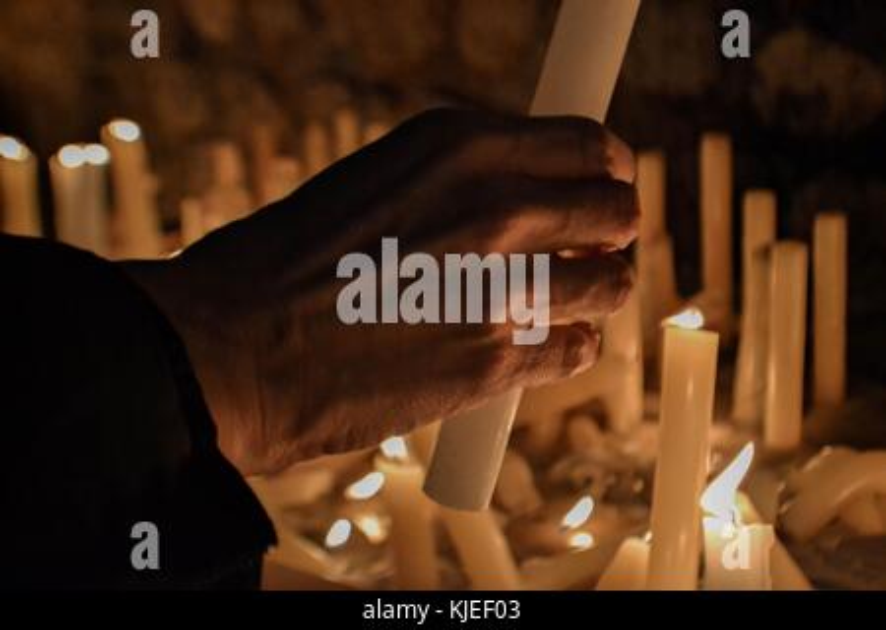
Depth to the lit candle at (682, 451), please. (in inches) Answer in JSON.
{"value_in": 38.6}
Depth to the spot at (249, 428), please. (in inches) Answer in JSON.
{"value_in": 29.4}
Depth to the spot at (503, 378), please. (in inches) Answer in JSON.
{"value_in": 30.5}
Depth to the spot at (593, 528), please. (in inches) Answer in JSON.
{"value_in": 48.1}
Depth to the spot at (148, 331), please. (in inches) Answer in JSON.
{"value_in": 27.3}
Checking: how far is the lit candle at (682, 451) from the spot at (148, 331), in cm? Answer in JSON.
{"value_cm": 34.4}
